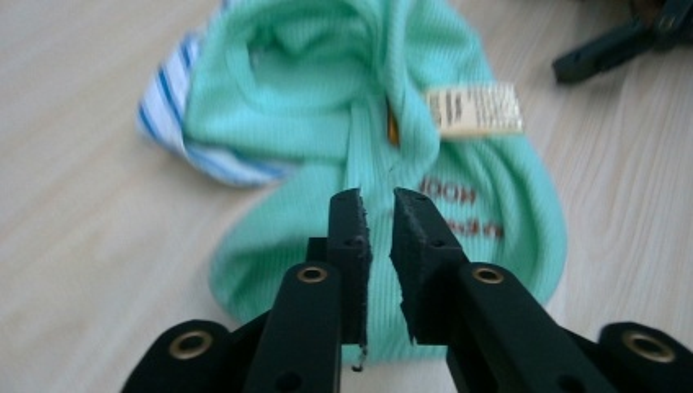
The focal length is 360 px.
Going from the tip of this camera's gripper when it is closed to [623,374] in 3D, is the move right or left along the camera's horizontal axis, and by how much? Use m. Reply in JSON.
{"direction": "right", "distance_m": 0.032}

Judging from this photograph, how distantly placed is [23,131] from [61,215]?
0.05 m

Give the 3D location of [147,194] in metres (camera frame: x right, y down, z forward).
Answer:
(-0.087, -0.001, 0.155)

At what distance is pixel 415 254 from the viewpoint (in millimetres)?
79

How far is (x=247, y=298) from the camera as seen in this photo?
11.9cm

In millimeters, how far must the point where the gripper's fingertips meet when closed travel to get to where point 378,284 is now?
41

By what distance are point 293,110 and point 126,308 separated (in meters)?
0.11

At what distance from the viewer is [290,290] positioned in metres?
0.07

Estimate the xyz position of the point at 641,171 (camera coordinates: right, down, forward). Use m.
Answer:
(0.155, -0.013, 0.185)

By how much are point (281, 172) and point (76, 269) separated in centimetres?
9.0

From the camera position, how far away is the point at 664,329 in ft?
0.49

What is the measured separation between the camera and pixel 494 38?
219 mm

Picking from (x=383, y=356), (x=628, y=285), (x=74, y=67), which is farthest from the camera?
(x=74, y=67)

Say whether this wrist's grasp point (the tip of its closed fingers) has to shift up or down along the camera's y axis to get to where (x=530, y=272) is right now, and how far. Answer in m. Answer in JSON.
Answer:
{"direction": "down", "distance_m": 0.024}

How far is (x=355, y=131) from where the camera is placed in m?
0.16

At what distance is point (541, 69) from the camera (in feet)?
0.69

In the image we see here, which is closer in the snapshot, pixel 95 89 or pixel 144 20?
pixel 95 89

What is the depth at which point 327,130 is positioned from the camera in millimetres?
165

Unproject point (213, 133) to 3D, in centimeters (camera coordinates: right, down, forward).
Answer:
(-5.5, -2.6, 14.7)

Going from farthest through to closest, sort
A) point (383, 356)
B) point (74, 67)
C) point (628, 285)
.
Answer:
1. point (74, 67)
2. point (628, 285)
3. point (383, 356)

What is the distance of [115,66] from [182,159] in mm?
71

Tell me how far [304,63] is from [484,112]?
0.09 m

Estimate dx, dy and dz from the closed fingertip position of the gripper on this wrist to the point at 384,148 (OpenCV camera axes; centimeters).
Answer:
(0.7, -2.8, 3.8)

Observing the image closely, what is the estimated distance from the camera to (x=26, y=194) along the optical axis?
0.15 metres

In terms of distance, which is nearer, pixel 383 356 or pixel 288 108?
pixel 383 356

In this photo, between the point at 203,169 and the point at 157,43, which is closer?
the point at 203,169

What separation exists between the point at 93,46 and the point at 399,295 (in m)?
0.20
